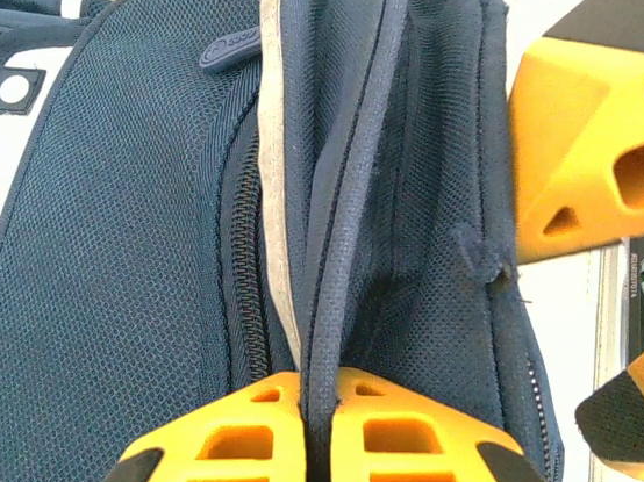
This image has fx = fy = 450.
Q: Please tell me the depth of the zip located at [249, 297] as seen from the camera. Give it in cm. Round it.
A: 11 cm.
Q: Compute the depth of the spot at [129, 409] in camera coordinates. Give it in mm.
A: 122 mm.
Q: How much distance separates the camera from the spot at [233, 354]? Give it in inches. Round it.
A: 4 in.
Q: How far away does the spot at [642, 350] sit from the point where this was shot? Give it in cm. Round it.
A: 36 cm.
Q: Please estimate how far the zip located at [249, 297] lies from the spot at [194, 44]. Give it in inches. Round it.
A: 3 in.
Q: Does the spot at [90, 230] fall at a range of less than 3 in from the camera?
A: No.
